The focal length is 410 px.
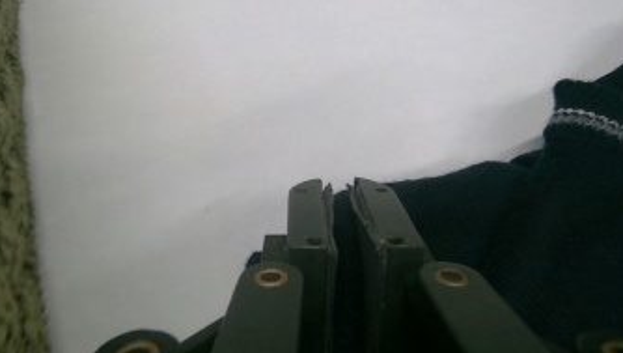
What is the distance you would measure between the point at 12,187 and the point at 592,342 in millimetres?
158

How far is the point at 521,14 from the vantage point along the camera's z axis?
0.676ft

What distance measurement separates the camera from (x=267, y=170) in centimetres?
15.4

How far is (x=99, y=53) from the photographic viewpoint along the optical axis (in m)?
0.187

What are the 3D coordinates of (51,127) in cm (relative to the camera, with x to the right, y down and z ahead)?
(-10.7, -2.0, 16.3)

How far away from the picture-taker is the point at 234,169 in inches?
6.09

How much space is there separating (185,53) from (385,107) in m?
0.095

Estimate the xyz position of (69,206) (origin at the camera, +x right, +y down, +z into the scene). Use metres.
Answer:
(-0.089, 0.011, 0.144)

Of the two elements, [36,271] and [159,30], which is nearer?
[36,271]

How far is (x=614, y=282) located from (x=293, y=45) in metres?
0.151

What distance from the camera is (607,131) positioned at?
0.134m

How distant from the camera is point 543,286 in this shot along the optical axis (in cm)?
10.3

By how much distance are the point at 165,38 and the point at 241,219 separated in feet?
0.344

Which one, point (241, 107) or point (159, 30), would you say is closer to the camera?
point (241, 107)

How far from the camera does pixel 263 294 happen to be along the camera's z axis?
6.7 centimetres

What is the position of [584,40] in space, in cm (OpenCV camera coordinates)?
(12.9, -6.4, 19.7)

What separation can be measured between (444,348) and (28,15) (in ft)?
0.785

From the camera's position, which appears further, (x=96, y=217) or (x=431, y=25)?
(x=431, y=25)

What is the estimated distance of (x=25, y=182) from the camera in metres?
0.140

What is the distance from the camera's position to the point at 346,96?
17.5 centimetres

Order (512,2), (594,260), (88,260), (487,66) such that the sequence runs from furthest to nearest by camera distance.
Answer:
(512,2) → (487,66) → (88,260) → (594,260)

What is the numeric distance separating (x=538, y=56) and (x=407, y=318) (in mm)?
164

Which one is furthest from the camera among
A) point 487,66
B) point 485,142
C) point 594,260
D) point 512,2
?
point 512,2
